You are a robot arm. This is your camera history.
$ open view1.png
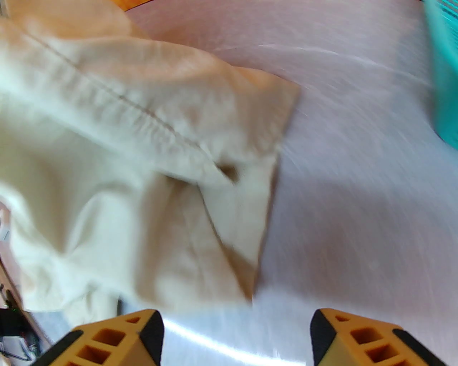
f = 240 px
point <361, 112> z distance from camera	6.8 inches
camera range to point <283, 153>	7.3 inches
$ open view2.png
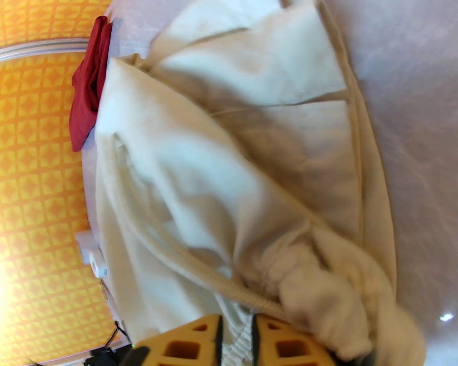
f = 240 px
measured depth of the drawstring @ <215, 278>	3.6 inches
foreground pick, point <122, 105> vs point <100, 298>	point <122, 105>
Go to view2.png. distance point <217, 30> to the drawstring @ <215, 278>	4.9 inches
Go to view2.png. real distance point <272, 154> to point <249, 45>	2.0 inches
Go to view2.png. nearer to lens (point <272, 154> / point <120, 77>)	point <272, 154>
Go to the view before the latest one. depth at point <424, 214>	5.4 inches
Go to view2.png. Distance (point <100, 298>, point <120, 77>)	30.9 inches
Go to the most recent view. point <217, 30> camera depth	4.3 inches
